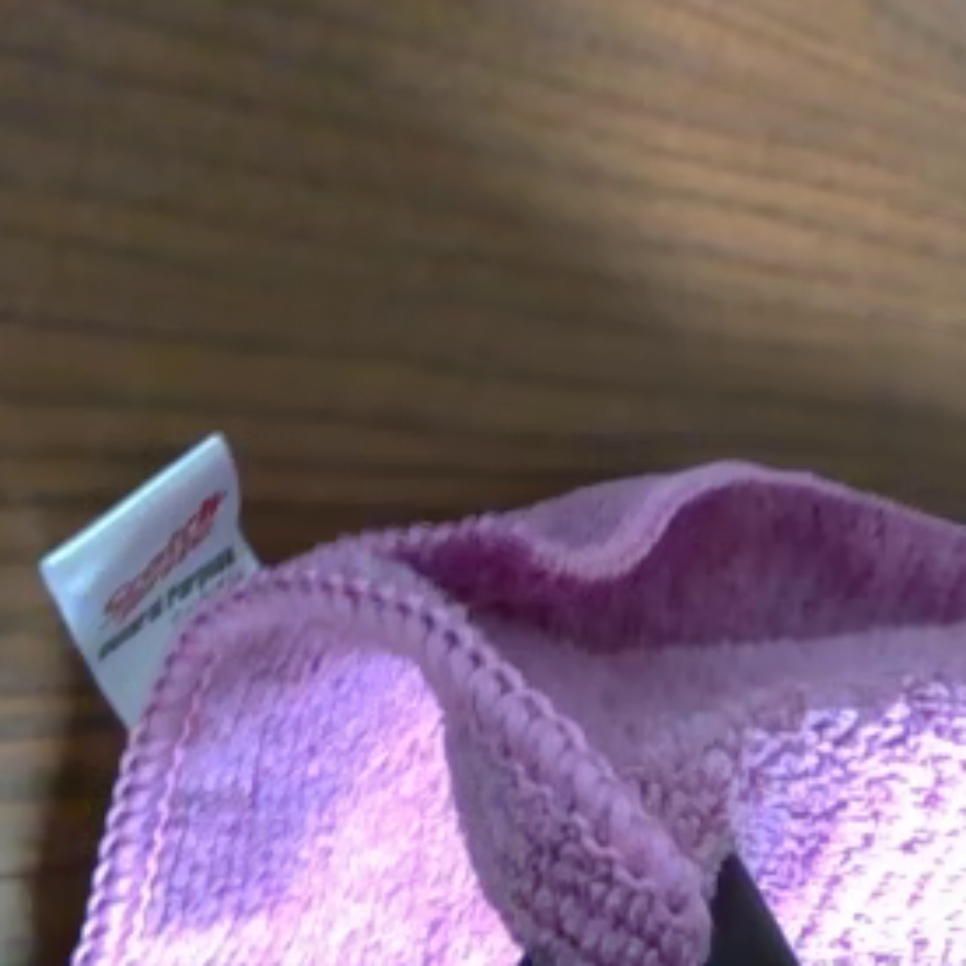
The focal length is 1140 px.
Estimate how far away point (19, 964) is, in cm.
11.7
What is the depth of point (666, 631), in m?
0.159
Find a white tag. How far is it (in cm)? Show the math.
Pixel: (159, 554)
Endpoints: (80, 647), (237, 529)
Span in the image = √((237 − 80)² + (647 − 529)²) = 196 px
Real span ≈ 2.0 cm
Depth = focal length × real span ÷ span in the image = 1140 × 2.0 ÷ 196 = 11.6 cm
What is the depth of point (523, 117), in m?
0.143
